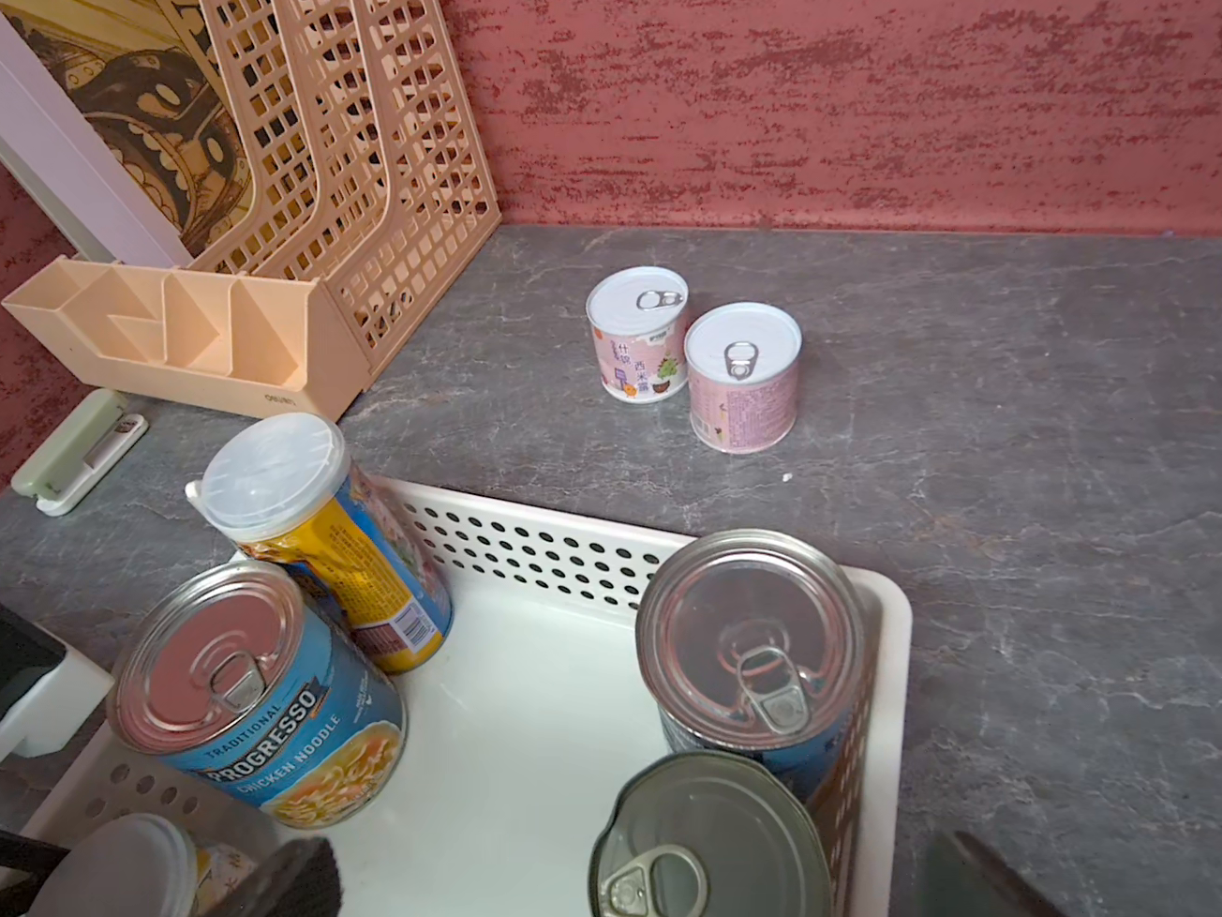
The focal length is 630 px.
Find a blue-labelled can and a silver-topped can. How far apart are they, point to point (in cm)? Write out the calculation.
Blue-labelled can: at (250, 697), depth ≈ 25.8 cm
Silver-topped can: at (751, 623), depth ≈ 24.1 cm
Difference in the image plane ≈ 20.4 cm
Depth difference = 25.8 − 24.1 = 1.7 cm
Distance = √(difference in the image plane² + depth difference²) = √(20.4² + 1.7²) = 20.5 cm
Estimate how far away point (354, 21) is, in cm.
50.6
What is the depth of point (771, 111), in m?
0.556
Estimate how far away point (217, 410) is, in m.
0.574
